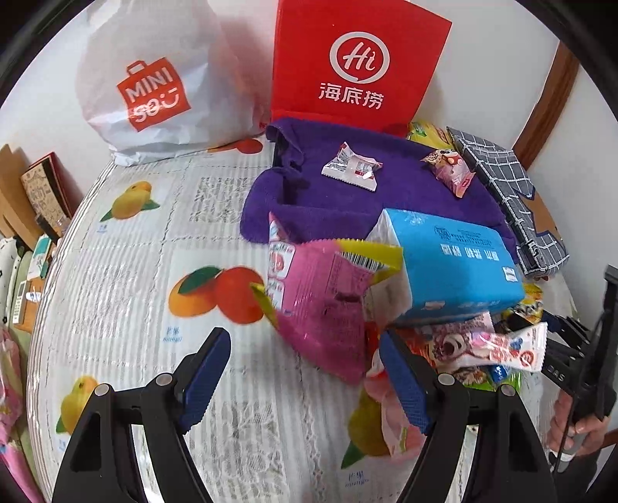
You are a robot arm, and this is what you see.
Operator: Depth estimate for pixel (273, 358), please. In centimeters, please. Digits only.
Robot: 16.3
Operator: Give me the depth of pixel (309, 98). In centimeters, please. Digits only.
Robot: 28.0
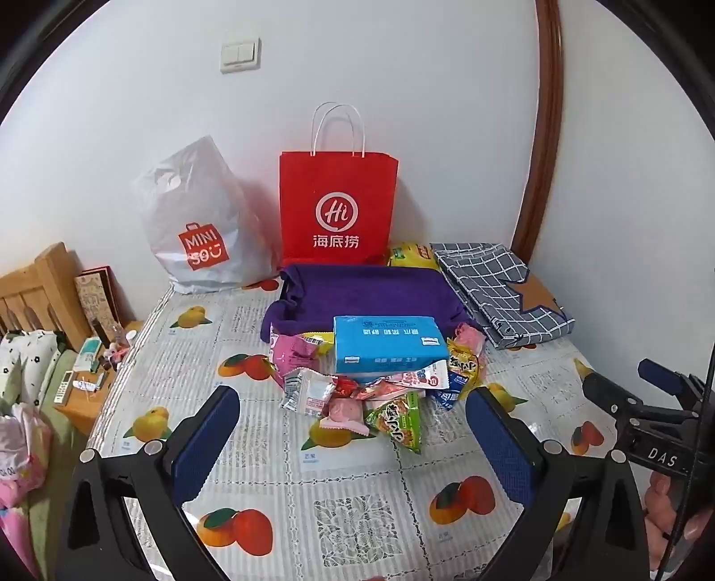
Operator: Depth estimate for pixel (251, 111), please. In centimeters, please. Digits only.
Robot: 45.4
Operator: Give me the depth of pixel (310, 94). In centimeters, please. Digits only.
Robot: 45.4
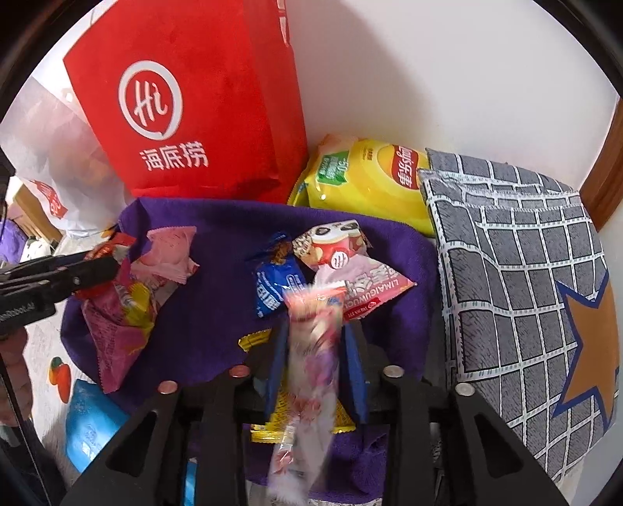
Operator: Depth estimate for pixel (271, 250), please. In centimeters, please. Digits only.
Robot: 19.7
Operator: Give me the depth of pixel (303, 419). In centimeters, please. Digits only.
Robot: 8.5
